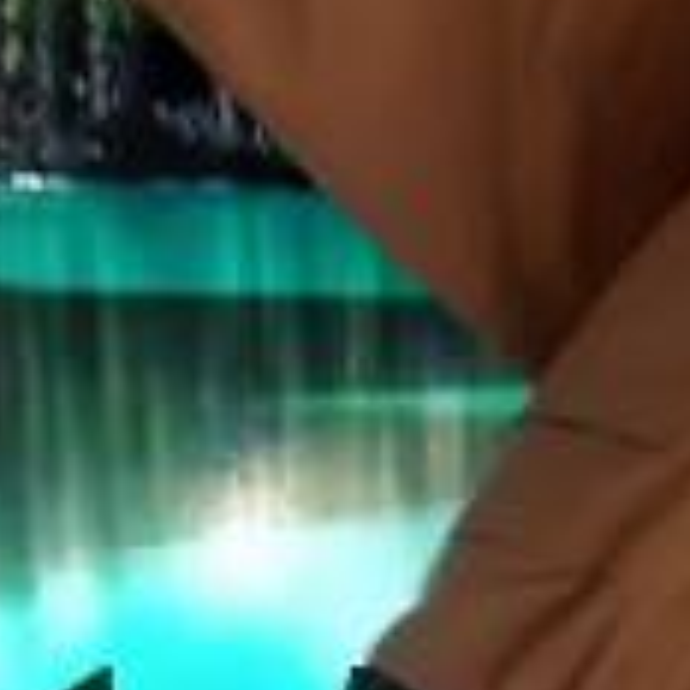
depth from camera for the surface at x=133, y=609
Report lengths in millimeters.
around 281 mm
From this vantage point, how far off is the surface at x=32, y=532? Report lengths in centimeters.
around 27.1 cm
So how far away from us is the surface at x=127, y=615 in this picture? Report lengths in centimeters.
around 28.0 cm
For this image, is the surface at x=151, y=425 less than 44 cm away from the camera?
yes
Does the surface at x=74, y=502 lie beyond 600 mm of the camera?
no
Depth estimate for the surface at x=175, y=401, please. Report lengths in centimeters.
around 28.7 cm
